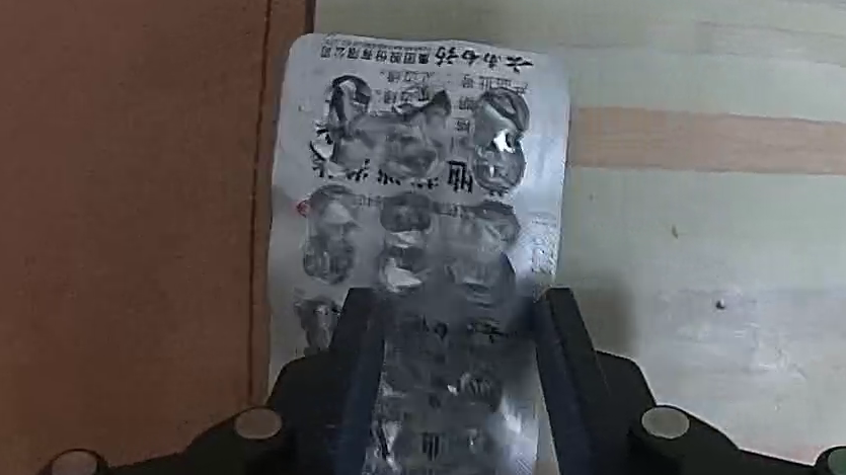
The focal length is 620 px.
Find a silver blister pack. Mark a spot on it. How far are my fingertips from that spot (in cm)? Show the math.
Where the fingertips would meet: at (454, 310), depth ≈ 13.1 cm
Silver blister pack: at (419, 157), depth ≈ 12.5 cm
Ahead = object depth - fingertip depth = 12.5 - 13.1 = -0.6 cm
Right of the fingertips ≈ -0.7 cm
Down from the fingertips ≈ -3.3 cm
Distance = √(ahead² + right² + down²) = √((-0.6)² + (-0.7)² + (-3.3)²) = 3.4 cm
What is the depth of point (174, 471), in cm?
6.9
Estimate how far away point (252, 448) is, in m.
0.071
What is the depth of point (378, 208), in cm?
12.5
